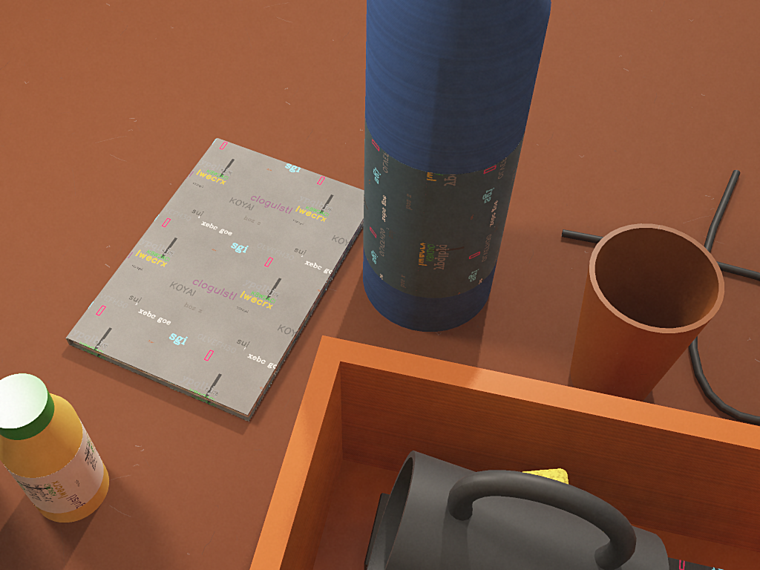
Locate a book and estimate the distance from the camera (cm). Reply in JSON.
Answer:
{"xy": [225, 277], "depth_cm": 61.8}

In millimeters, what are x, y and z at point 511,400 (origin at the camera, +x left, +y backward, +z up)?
(-64, -450, -56)

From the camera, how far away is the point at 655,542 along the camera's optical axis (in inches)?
15.35

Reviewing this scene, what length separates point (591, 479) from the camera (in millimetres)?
499

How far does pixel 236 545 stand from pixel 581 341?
0.231 metres

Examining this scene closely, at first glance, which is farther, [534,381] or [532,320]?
[532,320]

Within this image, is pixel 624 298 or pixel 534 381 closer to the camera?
pixel 534 381

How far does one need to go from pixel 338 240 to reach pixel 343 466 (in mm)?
163

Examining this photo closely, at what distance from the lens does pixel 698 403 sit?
0.583 metres

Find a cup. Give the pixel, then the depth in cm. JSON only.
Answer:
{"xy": [648, 294], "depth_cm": 56.0}

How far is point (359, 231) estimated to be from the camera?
653 millimetres

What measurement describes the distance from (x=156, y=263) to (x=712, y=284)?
0.352 meters

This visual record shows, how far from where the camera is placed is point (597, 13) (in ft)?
2.607

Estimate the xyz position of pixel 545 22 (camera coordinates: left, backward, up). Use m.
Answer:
(-0.077, -0.431, 0.122)

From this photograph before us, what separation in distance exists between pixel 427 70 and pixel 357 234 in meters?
0.237

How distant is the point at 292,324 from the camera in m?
0.598

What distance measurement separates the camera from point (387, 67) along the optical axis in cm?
44.2

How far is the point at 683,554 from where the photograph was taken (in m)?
0.525

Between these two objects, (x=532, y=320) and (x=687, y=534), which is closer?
(x=687, y=534)
